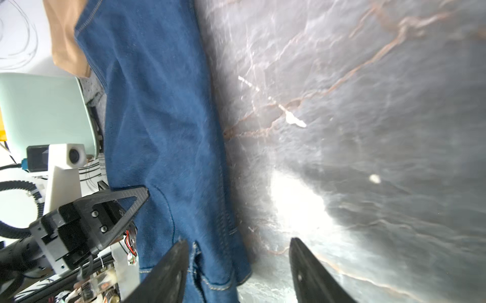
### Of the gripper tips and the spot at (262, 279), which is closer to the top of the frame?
The gripper tips are closer to the top edge than the spot at (262, 279).

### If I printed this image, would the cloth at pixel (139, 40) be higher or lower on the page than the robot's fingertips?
In the image, the cloth at pixel (139, 40) appears higher than the robot's fingertips.

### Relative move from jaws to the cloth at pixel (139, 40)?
The TCP reaches the cloth at pixel (139, 40) after a tool-frame translation of 4.3 inches to the left, 4.2 inches up and 6.0 inches forward.

